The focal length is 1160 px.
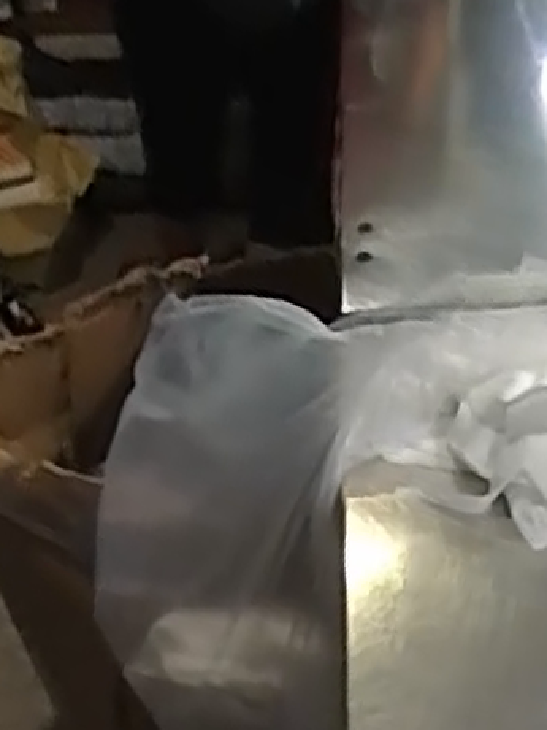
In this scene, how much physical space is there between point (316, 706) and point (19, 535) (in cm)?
30.6

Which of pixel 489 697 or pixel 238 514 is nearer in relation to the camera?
pixel 489 697

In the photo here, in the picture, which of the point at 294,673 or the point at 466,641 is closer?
the point at 466,641

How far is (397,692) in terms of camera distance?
1.764ft

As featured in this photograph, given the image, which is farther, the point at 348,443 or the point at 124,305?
the point at 124,305

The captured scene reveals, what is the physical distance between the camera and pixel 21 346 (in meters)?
1.138

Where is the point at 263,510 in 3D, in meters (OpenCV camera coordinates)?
(-0.007, 0.106, 0.838)

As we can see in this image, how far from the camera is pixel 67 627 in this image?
1.134m

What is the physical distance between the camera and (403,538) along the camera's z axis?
0.633 metres

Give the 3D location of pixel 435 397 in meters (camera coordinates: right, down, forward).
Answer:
(0.096, 0.020, 0.684)

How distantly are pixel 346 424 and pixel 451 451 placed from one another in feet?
0.207

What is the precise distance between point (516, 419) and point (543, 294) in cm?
12.6

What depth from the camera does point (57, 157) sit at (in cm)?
232.4

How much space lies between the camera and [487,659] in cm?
55.7

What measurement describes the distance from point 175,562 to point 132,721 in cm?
37.6

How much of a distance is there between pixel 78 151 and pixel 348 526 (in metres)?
1.794

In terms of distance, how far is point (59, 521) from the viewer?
965mm

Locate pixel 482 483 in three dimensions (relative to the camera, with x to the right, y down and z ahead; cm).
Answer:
(11.7, 6.6, 64.2)

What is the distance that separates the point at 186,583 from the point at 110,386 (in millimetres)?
403

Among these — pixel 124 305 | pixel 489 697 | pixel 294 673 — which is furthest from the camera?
pixel 124 305

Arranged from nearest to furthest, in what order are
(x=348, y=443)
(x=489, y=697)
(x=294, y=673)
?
(x=489, y=697), (x=348, y=443), (x=294, y=673)

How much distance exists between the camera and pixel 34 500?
96.7 cm

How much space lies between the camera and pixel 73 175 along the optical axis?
2.337 m
